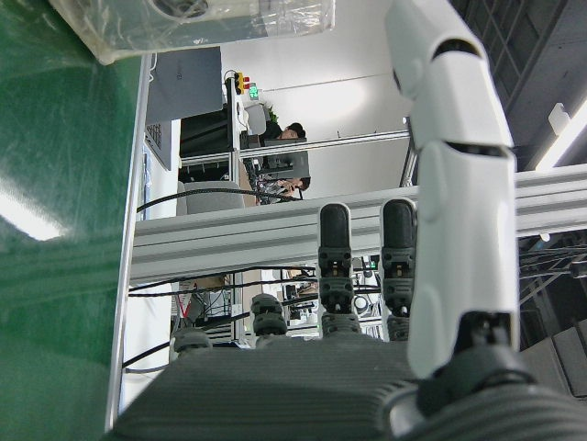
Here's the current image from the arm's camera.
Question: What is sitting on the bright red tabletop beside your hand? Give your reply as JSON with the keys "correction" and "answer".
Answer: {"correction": "The tabletop is green, not red.", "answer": "A clear plastic container"}

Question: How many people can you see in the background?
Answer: I can see one person in the background.

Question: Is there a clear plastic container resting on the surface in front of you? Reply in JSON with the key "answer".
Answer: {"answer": "yes"}

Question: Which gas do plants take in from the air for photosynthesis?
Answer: Carbon dioxide

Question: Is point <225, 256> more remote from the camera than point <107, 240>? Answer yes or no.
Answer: yes

